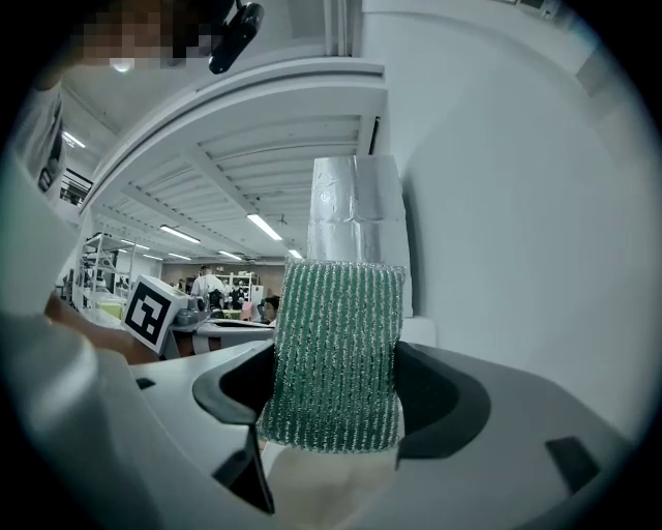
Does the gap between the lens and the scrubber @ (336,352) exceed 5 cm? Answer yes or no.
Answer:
Yes
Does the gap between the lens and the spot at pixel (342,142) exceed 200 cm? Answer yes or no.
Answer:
No
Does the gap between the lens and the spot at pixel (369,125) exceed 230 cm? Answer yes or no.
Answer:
No
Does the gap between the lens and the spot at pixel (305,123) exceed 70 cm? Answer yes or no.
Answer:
Yes
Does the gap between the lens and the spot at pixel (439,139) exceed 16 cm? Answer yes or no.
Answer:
Yes
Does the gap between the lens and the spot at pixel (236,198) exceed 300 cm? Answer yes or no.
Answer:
No
